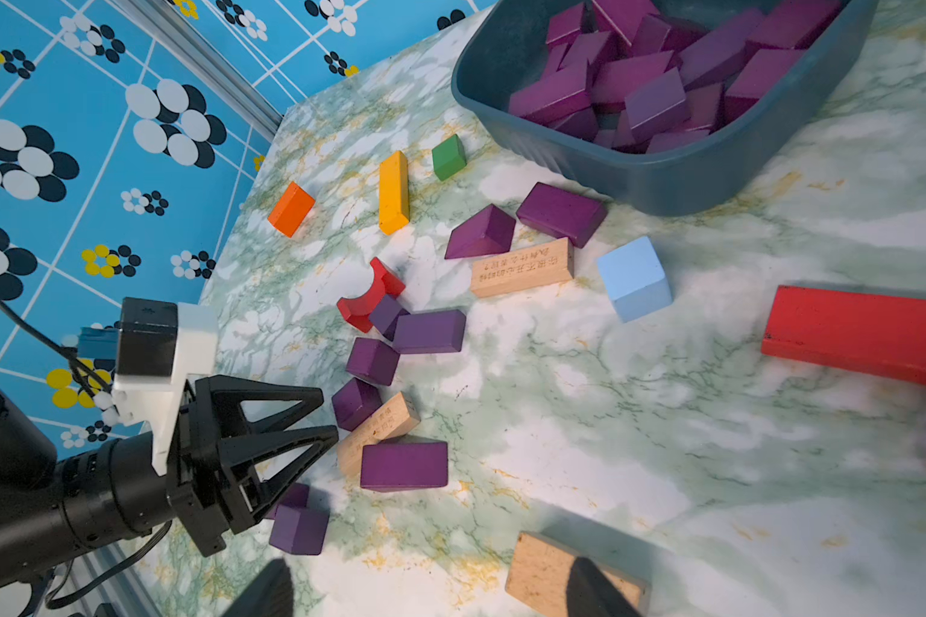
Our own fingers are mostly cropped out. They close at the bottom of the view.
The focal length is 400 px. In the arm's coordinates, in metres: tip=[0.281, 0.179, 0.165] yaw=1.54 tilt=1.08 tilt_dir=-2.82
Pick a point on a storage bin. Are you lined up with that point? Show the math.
Storage bin: at (693, 178)
Spot straight below the gripper: (586, 588)
Error right in the picture ≈ 0.099 m
Error up in the picture ≈ 0.174 m
Picture right, in the arm's axes = (cos(yaw), sin(yaw)) = (cos(1.54), sin(1.54)) = (0.031, 1.000)
Picture up, in the arm's axes = (-sin(yaw), cos(yaw)) = (-1.000, 0.031)
Move = error right * picture right + error up * picture up = 0.099 * (0.031, 1.000) + 0.174 * (-1.000, 0.031) = (-0.171, 0.104) m
Goal = tip + move = (0.281, 0.179) + (-0.171, 0.104) = (0.110, 0.283) m
Distance to move = sqrt((-0.171)^2 + 0.104^2) = 0.200 m
Lined up (within 0.02 m)? 0.200 >= 0.02, so no
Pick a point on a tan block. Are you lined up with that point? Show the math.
Tan block: at (538, 572)
Spot straight below the gripper: (586, 588)
Error right in the picture ≈ -0.014 m
Error up in the picture ≈ 0.007 m
Picture right, in the arm's axes = (cos(yaw), sin(yaw)) = (cos(1.54), sin(1.54)) = (0.031, 1.000)
Picture up, in the arm's axes = (-sin(yaw), cos(yaw)) = (-1.000, 0.031)
Move = error right * picture right + error up * picture up = -0.014 * (0.031, 1.000) + 0.007 * (-1.000, 0.031) = (-0.007, -0.014) m
Goal = tip + move = (0.281, 0.179) + (-0.007, -0.014) = (0.274, 0.165) m
Distance to move = sqrt((-0.007)^2 + (-0.014)^2) = 0.016 m
Lined up (within 0.02 m)? 0.016 < 0.02, so yes
